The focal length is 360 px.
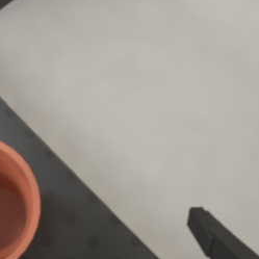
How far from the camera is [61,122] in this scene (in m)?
0.98

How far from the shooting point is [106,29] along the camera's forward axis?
3.640 ft

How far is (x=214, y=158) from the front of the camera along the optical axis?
1.03 meters

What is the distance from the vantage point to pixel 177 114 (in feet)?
3.46

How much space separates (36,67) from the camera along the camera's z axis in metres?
1.02

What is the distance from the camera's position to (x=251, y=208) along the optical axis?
100.8 cm
